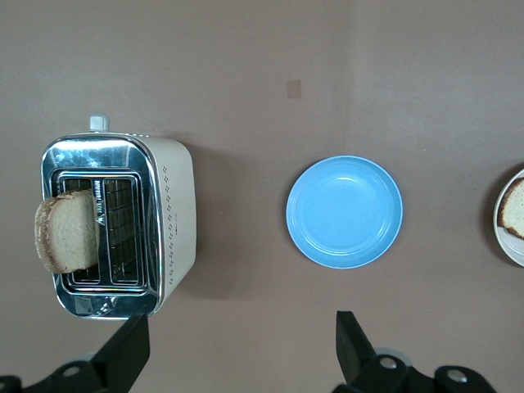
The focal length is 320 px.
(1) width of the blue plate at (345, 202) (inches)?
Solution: About 7.8 in, judging by the image.
